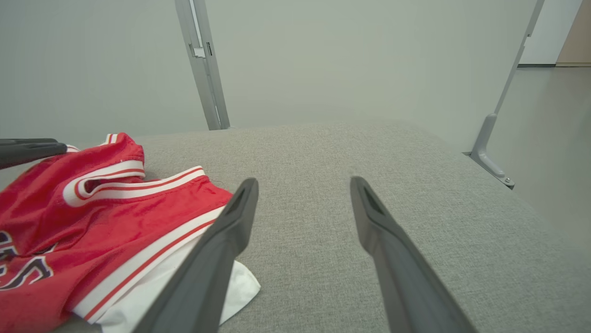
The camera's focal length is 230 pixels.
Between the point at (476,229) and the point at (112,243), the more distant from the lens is the point at (476,229).
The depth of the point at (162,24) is 60.6 cm.
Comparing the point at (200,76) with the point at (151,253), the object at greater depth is the point at (200,76).
